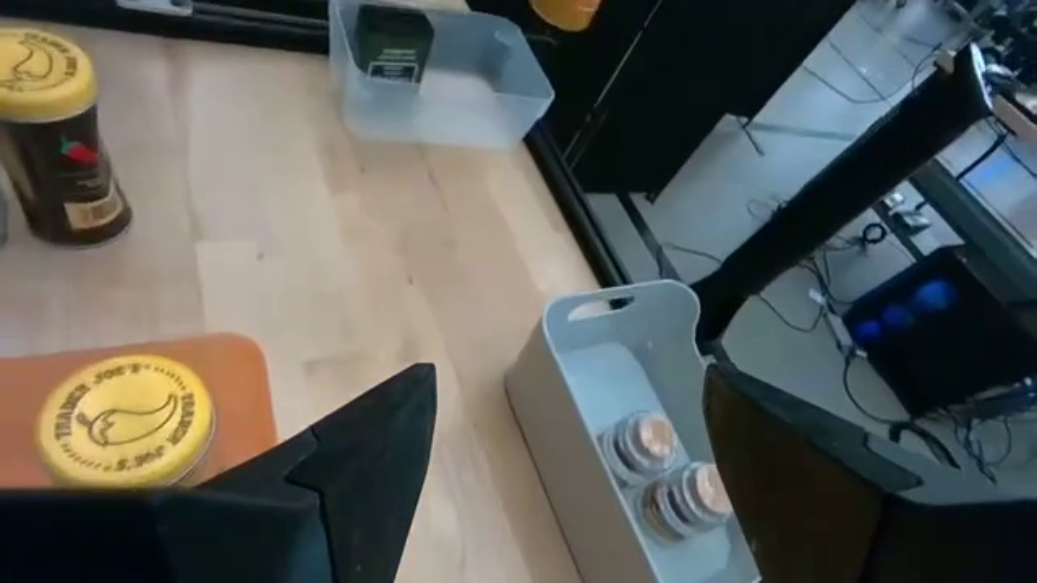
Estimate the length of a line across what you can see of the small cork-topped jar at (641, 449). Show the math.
Actual size ~ 4.0 cm
Opposite edges: (626, 417), (655, 477)
Size in pixels = sqrt((655 - 626)**2 + (477 - 417)**2) = 67 px
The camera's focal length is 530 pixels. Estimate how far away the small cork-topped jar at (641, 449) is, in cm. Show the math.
Depth = focal length * actual size / size in pixels = 530 * 4.0 / 67 = 31.6 cm
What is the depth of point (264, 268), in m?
0.345
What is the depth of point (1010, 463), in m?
2.039
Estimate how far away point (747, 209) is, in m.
2.409
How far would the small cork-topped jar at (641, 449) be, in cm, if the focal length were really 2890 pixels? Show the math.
Depth = focal length * actual size / size in pixels = 2890 * 4.0 / 67 = 172.5 cm
